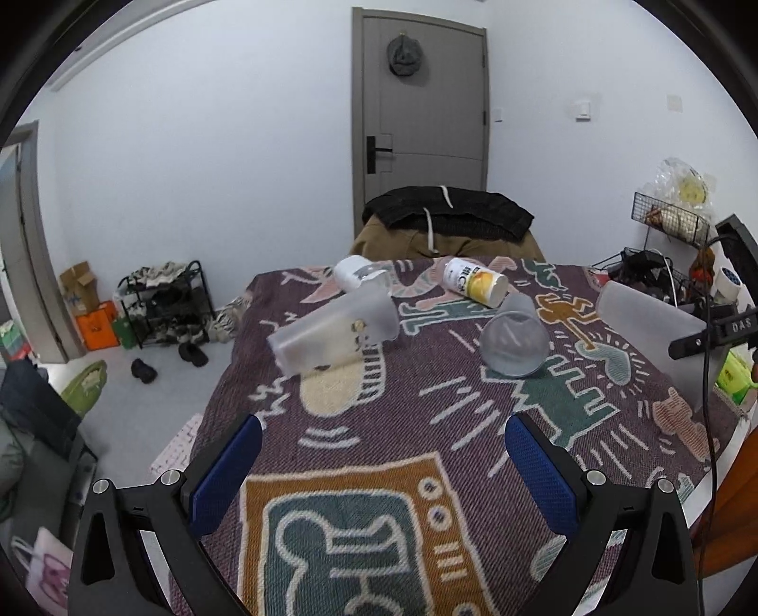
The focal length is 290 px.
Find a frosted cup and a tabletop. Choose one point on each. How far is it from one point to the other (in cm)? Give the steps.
Frosted cup: pixel (334, 327), depth ≈ 34.0 cm
Tabletop: pixel (474, 427), depth ≈ 27.8 cm
Offset in the image plane ≈ 18.2 cm
Depth offset = 34.0 - 27.8 = 6.2 cm
Straight-line distance = √(offset in the image plane² + depth offset²) = √(18.2² + 6.2²) = 19.2 cm
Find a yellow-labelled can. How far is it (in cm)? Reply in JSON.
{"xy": [476, 281], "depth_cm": 47.4}
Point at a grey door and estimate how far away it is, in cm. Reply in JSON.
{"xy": [422, 114], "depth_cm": 140.0}
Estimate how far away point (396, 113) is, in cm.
137.4
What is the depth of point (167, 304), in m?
1.471
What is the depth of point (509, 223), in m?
0.720
